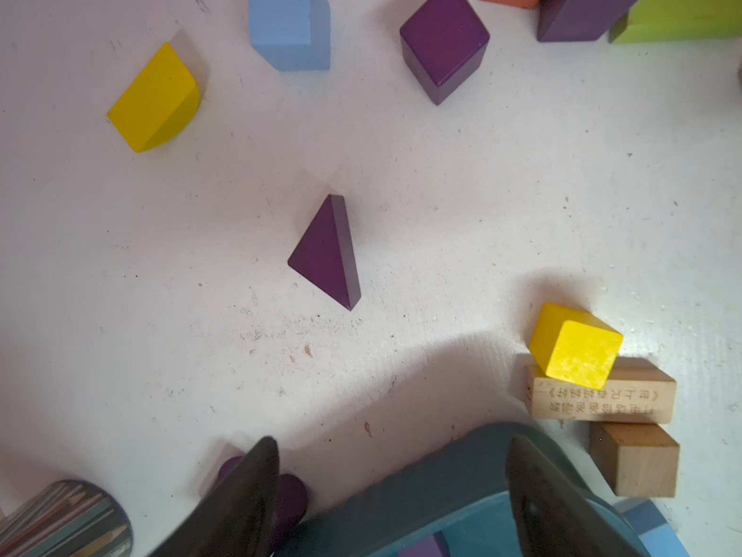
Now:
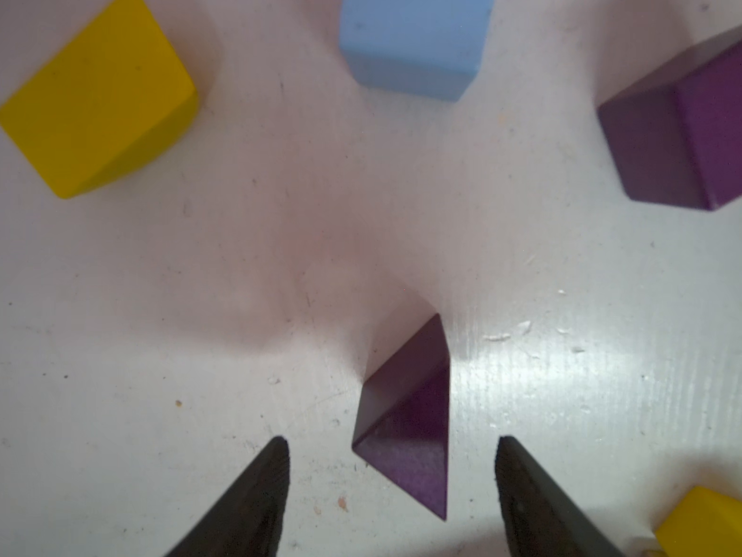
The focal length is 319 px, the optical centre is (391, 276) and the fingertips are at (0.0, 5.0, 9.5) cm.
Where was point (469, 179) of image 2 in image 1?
[345, 111]
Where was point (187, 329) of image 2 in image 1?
[202, 232]
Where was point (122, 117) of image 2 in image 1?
[164, 103]
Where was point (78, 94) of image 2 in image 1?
[144, 96]
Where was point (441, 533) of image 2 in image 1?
[377, 367]
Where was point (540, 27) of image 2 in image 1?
[364, 23]
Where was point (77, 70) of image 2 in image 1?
[144, 85]
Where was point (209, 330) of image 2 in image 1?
[215, 230]
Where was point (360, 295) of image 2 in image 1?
[297, 193]
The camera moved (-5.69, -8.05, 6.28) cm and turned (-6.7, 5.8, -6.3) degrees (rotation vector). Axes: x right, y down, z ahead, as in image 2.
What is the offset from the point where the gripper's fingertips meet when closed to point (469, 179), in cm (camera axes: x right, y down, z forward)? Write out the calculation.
In image 1: (345, 111)
Lens distortion: small
Corrected for the turn = (345, 111) rotated by (6.7, -5.8, 6.3) degrees = (329, 50)
Shift in x = 329 − 469 = -140 px
Pixels from centre = 329 − 391 = -62 px
Depth = (focal length × move right − pixels from centre × move ahead) / shift = (319 × (-5.69) − (-62) × 6.28) / (-140) = (-1815.11 − (-389.36)) / (-140) = -1425.75 / (-140) = 10.2 cm
Right of the camera ≈ 2.5 cm
Down from the camera ≈ -2.9 cm
From the fingertips = (right, down, depth) − fingertips = (2.5, -2.9, 10.2) − (0.0, 5.0, 9.5) = (2.5, -7.9, 0.7) cm
Between the fingers? no
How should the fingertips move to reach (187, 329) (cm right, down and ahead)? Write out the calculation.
In image 1: (202, 232)
Lens distortion: small
Corrected for the turn = (202, 232) rotated by (6.7, -5.8, 6.3) degrees = (158, 164)
Shift in y = 164 − 329 = -165 px
Pixels from centre = 164 − 276 = -112 px
Depth = (focal length × move down − pixels from centre × move ahead) / shift = (319 × (-8.05) − (-112) × 6.28) / (-165) = (-2567.95 − (-703.36)) / (-165) = -1864.59 / (-165) = 11.3 cm
Right of the camera = (x − centre x) × depth / focal length = (187 − 391) × 11.3 / 319 = -7.2 cm
Down from the camera = (y − centre y) × depth / focal length = (329 − 276) × 11.3 / 319 = 1.9 cm
From the fingertips = (right, down, depth) − fingertips = (-7.2, 1.9, 11.3) − (0.0, 5.0, 9.5) = (-7.2, -3.1, 1.8) cm
Between the fingers? no
